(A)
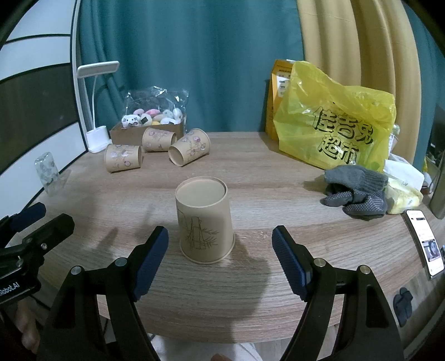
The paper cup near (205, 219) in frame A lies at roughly 15.7cm from the camera.
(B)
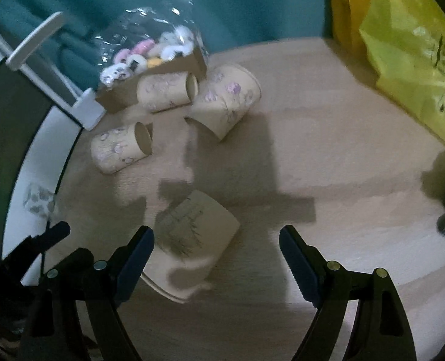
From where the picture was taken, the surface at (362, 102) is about 18.5cm away.
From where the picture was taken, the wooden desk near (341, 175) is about 16.5cm away.
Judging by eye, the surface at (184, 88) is 24.6cm from the camera.
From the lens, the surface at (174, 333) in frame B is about 14.8cm away.
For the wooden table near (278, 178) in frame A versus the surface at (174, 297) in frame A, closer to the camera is the surface at (174, 297) in frame A.
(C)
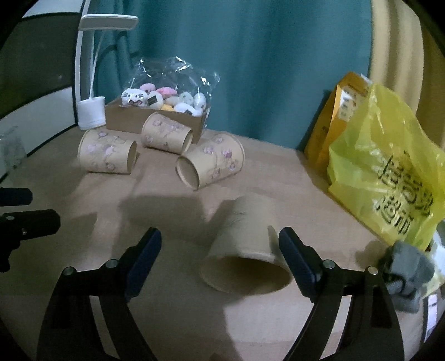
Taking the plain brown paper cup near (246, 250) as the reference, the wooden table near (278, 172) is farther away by 23.2cm.
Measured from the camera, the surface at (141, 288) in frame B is 18.2cm away.
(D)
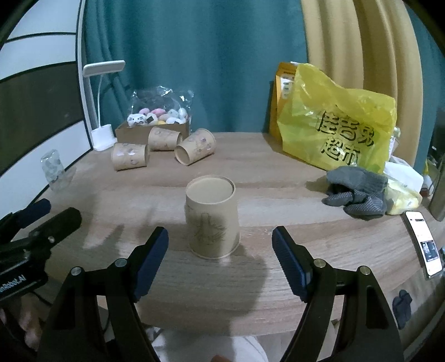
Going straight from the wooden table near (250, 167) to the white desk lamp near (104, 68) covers 55.6cm.
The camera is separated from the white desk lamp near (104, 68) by 36.6cm.
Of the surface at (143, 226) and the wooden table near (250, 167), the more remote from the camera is the wooden table near (250, 167).
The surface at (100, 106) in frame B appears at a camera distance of 40.6cm.
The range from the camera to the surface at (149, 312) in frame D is 13.2cm.
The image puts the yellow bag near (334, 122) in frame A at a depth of 32.6cm.
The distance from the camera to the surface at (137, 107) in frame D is 50.1cm.
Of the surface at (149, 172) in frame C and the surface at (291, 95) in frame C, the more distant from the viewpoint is the surface at (291, 95) in frame C.
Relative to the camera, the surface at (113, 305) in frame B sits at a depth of 4.9cm.
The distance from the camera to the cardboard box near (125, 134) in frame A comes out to 47.8cm.
